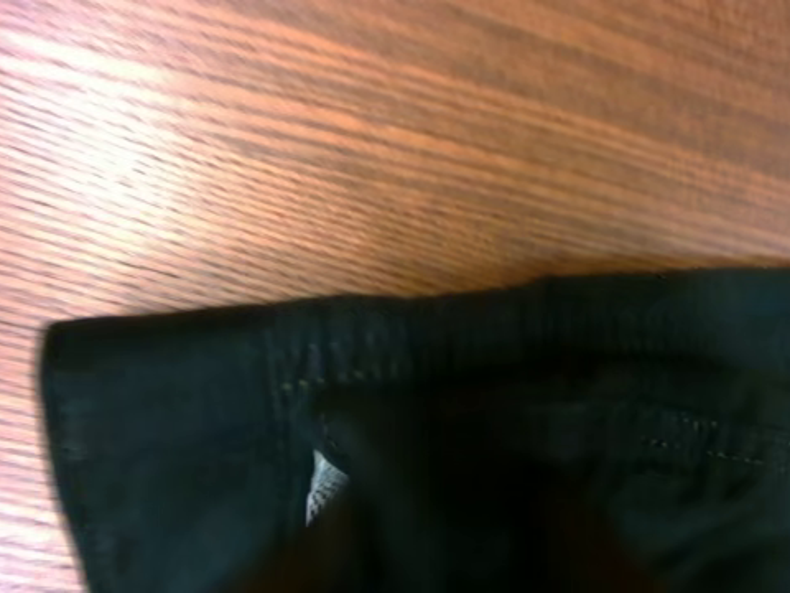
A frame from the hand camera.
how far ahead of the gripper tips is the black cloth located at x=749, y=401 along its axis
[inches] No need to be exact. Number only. 2
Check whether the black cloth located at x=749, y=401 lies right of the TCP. Yes
